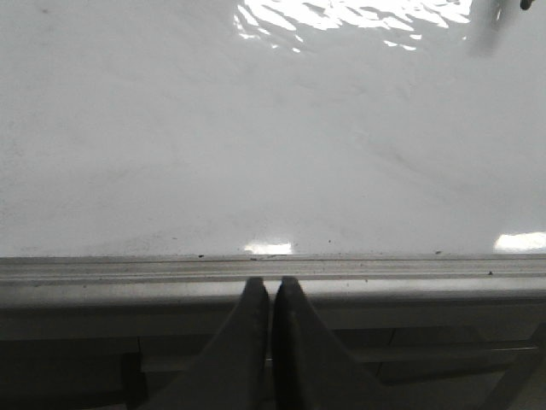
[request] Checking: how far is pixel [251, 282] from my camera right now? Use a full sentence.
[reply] The camera is separated from pixel [251, 282] by 10.7 cm.
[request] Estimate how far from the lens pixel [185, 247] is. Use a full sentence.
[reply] The camera is separated from pixel [185, 247] by 18.9 cm.
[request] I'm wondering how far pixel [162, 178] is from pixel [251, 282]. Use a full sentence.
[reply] In the real scene, pixel [251, 282] and pixel [162, 178] are separated by 9.9 cm, point to point.
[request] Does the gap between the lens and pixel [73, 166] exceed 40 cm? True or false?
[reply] false
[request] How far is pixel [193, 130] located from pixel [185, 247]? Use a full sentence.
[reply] A straight line from pixel [193, 130] to pixel [185, 247] would be 5.3 cm long.
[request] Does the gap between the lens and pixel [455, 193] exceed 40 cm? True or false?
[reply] false
